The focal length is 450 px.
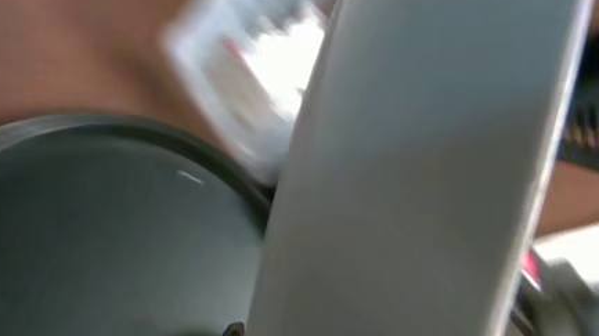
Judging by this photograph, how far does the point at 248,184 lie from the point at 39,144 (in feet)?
0.635

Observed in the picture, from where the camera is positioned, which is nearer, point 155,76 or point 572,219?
point 155,76

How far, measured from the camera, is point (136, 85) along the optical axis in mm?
430

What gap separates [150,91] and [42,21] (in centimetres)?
10.7

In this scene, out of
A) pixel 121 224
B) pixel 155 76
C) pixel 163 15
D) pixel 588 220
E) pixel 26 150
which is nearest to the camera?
pixel 26 150

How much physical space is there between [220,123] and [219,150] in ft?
0.129

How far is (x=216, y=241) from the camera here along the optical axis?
1.374ft

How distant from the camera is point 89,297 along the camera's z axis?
323mm

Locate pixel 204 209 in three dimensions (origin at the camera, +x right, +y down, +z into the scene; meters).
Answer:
(-0.091, 0.040, 0.423)

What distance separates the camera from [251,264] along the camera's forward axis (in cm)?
43.5

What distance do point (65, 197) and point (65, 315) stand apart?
0.090 meters

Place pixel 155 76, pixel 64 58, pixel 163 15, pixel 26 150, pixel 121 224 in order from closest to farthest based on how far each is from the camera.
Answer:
pixel 26 150, pixel 121 224, pixel 64 58, pixel 155 76, pixel 163 15

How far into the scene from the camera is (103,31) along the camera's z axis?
0.429 meters

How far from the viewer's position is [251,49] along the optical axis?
1.746 ft

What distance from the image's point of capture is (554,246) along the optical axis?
0.917m

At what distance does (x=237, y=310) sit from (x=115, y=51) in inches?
10.64

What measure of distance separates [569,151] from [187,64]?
0.380 meters

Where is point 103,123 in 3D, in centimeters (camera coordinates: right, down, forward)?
(-16.4, -3.7, 37.2)

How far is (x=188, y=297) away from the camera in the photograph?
1.236 feet

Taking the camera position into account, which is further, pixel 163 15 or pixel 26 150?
pixel 163 15

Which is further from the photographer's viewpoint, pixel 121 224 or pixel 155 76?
pixel 155 76

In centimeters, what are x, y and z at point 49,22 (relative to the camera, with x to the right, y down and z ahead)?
(-22.1, -12.8, 39.4)

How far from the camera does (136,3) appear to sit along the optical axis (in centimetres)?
47.2
